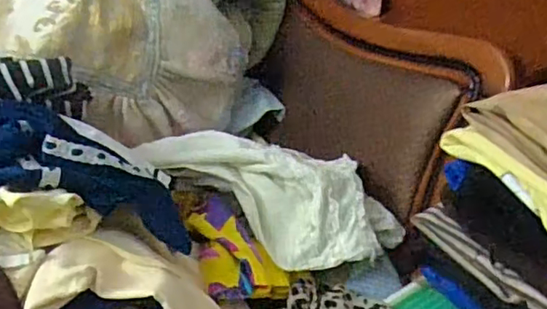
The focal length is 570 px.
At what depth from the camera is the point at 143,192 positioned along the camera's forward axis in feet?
1.99

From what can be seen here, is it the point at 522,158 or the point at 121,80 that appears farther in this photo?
the point at 121,80

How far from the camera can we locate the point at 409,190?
2.534ft

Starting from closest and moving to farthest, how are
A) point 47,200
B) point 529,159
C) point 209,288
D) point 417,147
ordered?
1. point 47,200
2. point 529,159
3. point 209,288
4. point 417,147

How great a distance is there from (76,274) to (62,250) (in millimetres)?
33

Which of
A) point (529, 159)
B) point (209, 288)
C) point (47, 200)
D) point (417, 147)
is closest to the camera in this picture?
point (47, 200)

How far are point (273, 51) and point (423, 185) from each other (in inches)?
14.44

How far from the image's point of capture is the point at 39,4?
0.80m

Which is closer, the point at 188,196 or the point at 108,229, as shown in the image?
the point at 108,229

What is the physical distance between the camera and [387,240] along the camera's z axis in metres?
0.75

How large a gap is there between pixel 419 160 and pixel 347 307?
22.9 centimetres

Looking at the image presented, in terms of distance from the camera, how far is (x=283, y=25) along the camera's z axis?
961 mm

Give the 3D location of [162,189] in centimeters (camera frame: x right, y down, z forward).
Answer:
(-12.2, 3.8, 62.2)

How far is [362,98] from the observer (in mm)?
849

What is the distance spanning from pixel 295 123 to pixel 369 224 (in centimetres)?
28.7

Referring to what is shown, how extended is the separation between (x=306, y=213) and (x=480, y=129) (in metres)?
0.23

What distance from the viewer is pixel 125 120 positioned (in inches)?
33.59

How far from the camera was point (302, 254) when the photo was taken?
2.312 ft

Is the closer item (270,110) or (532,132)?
(532,132)

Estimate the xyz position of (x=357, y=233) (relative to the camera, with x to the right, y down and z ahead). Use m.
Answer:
(0.104, 0.098, 0.702)

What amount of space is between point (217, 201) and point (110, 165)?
0.806 feet

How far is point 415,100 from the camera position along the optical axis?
2.518 ft

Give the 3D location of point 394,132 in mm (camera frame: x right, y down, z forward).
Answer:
(170, -31, 797)
